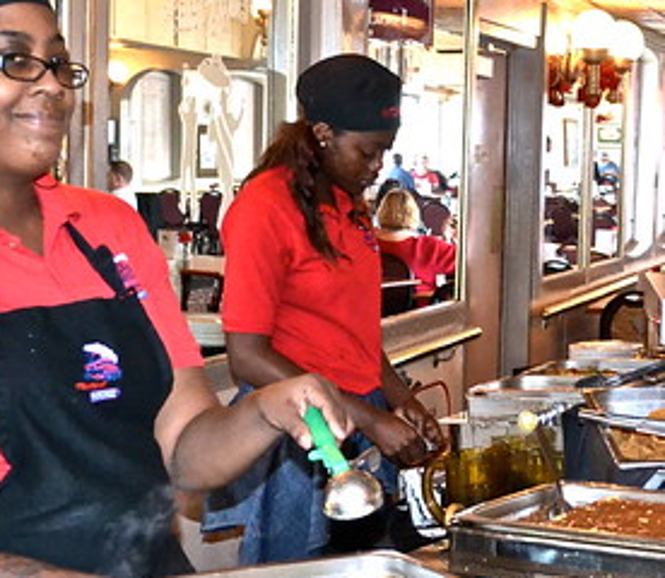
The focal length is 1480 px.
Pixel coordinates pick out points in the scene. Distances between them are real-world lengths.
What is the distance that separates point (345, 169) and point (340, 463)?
72.8 inches

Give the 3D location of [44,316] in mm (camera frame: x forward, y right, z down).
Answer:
(1804, -342, 34)

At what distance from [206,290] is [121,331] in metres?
3.45

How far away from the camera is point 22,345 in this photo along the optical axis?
1.76m

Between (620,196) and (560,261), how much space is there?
1.97 meters

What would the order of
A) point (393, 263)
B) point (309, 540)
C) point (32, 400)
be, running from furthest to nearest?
point (393, 263) → point (309, 540) → point (32, 400)

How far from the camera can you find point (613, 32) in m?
9.23

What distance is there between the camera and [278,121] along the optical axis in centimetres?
502

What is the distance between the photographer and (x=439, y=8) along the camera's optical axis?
7.57 metres

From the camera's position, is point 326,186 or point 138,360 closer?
point 138,360

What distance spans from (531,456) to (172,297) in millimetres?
739

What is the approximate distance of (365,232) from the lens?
353 cm

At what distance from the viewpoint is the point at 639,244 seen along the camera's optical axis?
12928mm

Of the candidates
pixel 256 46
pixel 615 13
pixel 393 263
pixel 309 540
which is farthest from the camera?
pixel 615 13

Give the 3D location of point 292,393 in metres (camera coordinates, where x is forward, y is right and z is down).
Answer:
(1.75, -0.05, 0.12)

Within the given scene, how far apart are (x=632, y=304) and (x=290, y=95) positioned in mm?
5105

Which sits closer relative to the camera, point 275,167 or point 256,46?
point 275,167

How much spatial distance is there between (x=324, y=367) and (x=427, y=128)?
4.80 m

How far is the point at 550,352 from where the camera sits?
9.62m

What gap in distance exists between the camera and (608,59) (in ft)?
30.8

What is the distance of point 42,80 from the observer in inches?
70.9

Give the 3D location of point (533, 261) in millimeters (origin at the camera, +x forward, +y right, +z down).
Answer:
(9137, 1250, -173)

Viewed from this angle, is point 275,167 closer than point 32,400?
No
